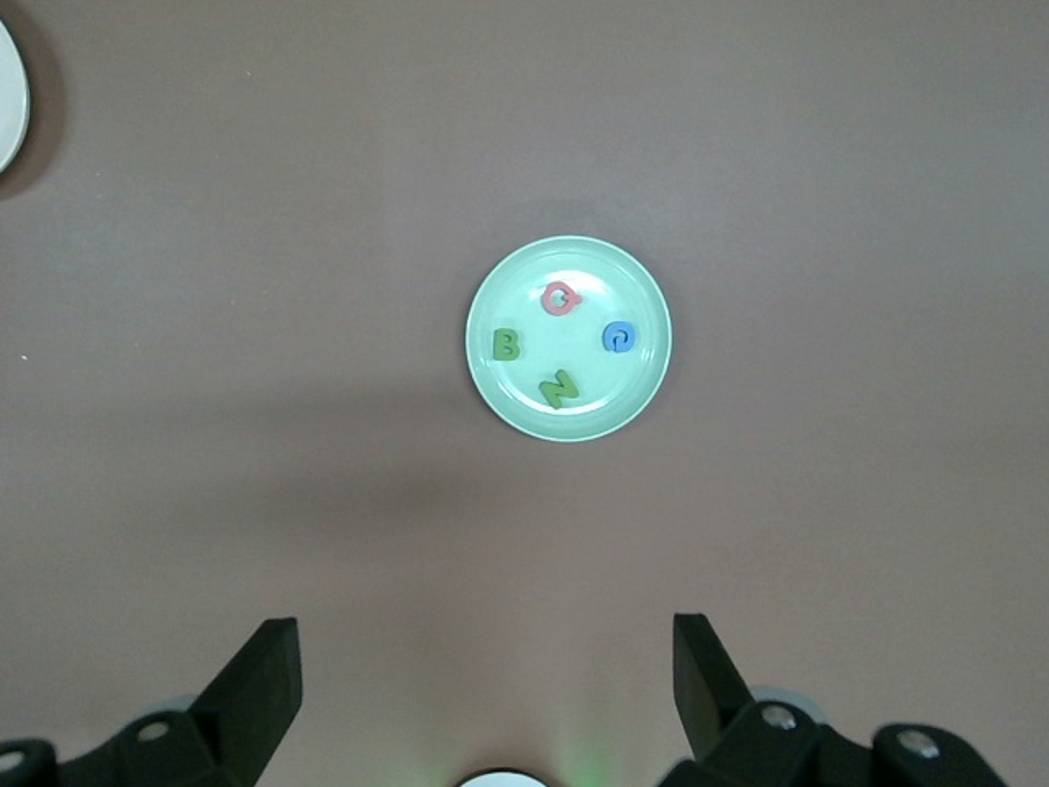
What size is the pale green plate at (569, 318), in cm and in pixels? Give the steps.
True size ≈ 19.7 cm
Edge pixels: (476, 385), (659, 293)
Size in pixels = √((659 - 476)² + (385 - 293)²) = 205 px
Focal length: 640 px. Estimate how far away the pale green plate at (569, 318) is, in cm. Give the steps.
Distance from the camera = focal length × true size / size in pixels = 640 × 19.7 / 205 = 61.5 cm
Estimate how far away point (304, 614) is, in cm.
67.4
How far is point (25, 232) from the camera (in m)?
0.599
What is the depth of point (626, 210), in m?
0.613
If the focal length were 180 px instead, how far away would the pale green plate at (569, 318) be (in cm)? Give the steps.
Distance from the camera = focal length × true size / size in pixels = 180 × 19.7 / 205 = 17.3 cm
